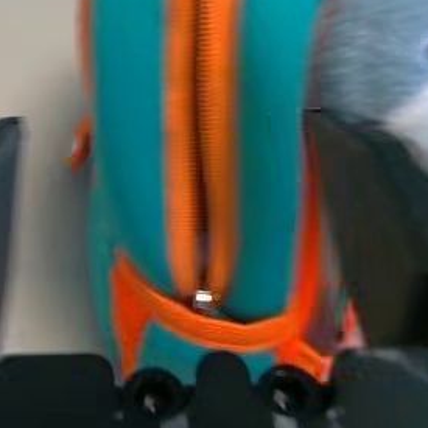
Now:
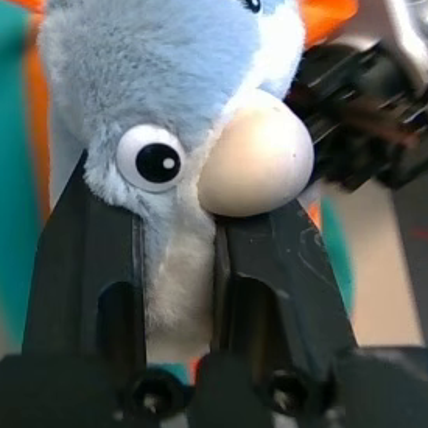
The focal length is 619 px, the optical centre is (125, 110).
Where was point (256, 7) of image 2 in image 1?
moved
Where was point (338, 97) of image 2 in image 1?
out of view
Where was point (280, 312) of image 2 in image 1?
on the gripper
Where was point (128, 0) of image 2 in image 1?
moved
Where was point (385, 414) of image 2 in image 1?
on the gripper
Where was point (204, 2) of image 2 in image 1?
moved
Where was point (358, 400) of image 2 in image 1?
on the gripper
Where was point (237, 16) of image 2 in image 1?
moved
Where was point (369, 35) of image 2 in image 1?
out of view
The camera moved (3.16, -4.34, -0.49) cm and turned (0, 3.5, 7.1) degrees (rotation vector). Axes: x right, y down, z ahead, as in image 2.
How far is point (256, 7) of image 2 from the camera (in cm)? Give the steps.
Same point in image 1: it moved, so can't triangulate
Estimated depth ≈ 9.9 cm
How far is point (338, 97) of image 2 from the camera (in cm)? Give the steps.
Same point in image 1: out of view, so can't triangulate
Estimated depth ≈ 26.7 cm
